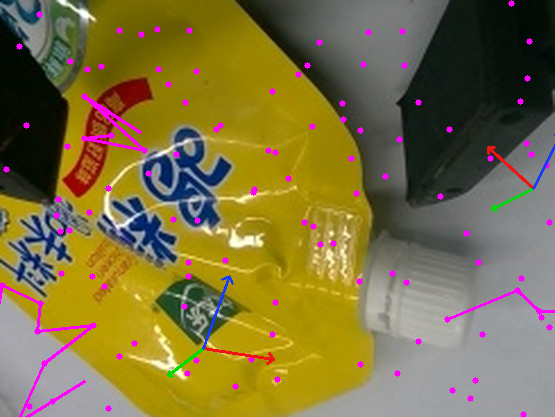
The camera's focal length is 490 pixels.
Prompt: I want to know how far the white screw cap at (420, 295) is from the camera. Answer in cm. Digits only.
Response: 10.2

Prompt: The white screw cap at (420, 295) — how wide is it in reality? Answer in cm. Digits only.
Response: 2.2

